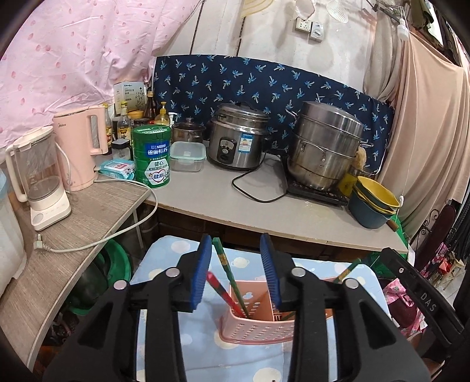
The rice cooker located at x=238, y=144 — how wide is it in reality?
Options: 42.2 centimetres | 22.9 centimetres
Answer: 22.9 centimetres
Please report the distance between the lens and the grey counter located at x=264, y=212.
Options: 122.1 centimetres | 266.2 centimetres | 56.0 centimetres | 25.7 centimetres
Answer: 56.0 centimetres
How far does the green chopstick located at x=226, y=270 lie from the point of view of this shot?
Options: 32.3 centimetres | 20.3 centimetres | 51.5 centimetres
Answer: 20.3 centimetres
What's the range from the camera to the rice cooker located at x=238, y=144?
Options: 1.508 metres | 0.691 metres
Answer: 0.691 metres
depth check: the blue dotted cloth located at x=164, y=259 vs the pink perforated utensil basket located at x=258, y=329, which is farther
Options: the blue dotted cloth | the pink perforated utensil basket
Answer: the blue dotted cloth
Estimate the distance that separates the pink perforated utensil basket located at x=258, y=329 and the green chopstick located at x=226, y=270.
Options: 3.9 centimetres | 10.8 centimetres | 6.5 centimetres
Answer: 10.8 centimetres
